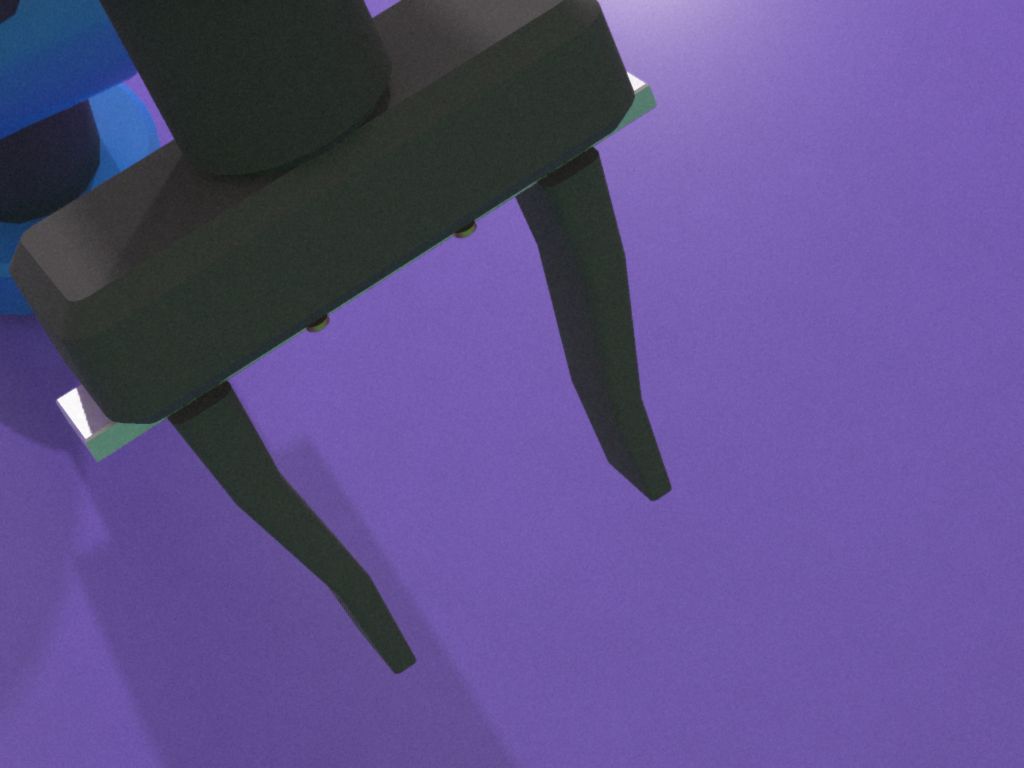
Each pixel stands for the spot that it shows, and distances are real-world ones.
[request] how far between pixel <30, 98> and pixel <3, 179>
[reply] About 5.7 centimeters, straight-line.
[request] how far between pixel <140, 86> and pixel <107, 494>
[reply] About 20.9 centimeters, straight-line.
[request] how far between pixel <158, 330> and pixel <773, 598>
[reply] About 51.9 centimeters, straight-line.
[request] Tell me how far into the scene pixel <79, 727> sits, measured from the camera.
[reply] Approximately 91.3 centimeters.
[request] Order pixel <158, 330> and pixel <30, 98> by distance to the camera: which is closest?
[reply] Pixel <158, 330>, by the look of it.
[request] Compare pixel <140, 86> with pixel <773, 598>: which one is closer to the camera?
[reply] Should be pixel <773, 598>.
